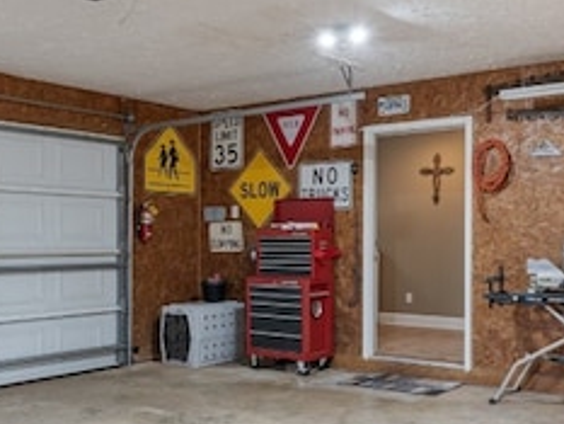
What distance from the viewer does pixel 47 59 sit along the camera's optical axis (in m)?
5.64

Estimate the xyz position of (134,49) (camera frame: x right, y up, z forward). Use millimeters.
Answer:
(-1046, 1132, 5336)

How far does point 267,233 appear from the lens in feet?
22.4

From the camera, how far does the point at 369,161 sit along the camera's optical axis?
682 cm

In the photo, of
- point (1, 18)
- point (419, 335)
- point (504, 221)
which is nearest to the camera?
point (1, 18)

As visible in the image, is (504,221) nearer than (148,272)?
Yes

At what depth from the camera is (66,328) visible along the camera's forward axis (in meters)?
6.46

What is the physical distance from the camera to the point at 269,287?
22.0 ft

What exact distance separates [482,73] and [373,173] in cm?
127

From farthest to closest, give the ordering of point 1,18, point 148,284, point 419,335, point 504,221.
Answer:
point 419,335 > point 148,284 > point 504,221 > point 1,18

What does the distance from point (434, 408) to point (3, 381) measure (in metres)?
3.38

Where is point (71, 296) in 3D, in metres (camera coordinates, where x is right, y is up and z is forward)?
(-1.84, -0.74, 6.50)

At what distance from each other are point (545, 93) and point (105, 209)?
3.84m

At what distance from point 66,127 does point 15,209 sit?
0.89 metres

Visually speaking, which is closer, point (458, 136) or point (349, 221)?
point (349, 221)

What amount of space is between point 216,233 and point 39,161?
2059 millimetres

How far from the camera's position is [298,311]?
21.5ft

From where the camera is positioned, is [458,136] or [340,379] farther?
[458,136]

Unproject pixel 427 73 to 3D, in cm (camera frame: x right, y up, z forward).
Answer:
(117, 111, 627)

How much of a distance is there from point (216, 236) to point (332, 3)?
3.76 metres

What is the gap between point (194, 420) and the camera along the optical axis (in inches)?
191

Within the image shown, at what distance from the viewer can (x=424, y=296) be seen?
9688 mm

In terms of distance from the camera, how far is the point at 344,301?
22.7 feet
